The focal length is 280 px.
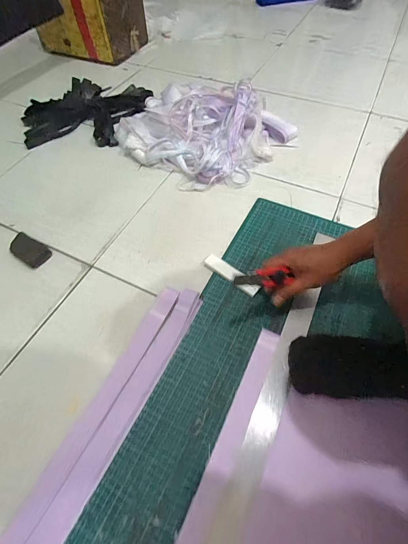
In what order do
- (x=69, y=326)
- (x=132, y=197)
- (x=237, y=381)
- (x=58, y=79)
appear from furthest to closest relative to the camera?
(x=58, y=79), (x=132, y=197), (x=69, y=326), (x=237, y=381)

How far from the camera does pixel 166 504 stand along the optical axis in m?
0.363

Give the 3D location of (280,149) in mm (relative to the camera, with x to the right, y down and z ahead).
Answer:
(203, -328, 754)

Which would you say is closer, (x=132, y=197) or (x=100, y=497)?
(x=100, y=497)

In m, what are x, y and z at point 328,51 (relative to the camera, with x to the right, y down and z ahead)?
(0.500, -0.883, 1.133)

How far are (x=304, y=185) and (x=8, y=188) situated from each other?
28.67 inches

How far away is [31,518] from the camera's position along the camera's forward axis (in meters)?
0.356

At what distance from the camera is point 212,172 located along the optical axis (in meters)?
0.658

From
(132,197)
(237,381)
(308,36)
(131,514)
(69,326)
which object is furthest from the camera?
(308,36)

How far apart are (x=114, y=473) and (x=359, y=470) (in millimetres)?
324

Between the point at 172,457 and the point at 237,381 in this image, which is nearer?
the point at 172,457

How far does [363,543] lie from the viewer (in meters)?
0.328

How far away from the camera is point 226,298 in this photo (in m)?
0.515

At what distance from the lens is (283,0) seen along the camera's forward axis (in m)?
1.356

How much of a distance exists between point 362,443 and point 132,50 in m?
1.366

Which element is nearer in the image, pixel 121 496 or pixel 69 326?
pixel 121 496

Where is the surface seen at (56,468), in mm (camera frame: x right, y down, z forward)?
(-199, 265, 382)

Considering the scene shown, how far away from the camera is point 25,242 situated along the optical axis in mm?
585

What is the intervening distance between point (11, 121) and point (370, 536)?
1.160 meters

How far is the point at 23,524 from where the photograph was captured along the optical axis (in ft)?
1.160

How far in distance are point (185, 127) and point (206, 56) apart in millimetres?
746

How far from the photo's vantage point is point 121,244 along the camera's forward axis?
23.36 inches

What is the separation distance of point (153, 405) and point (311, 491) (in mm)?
239
